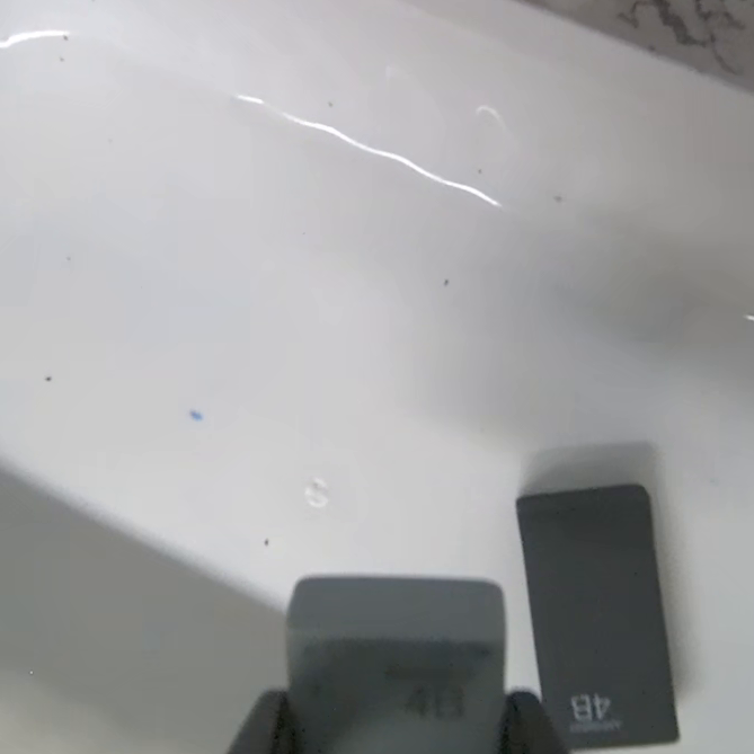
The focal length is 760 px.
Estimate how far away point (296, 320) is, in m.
0.156
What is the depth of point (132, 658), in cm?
16.7
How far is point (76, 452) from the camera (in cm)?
16.6
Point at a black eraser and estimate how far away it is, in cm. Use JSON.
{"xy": [592, 528], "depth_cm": 14.1}
